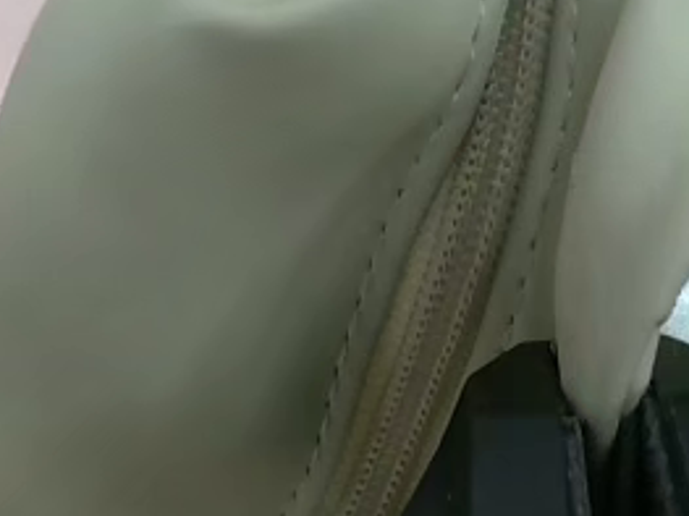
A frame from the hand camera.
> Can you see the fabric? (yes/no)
Yes
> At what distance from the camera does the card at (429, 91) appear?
This image doesn't seem to have a card in it.
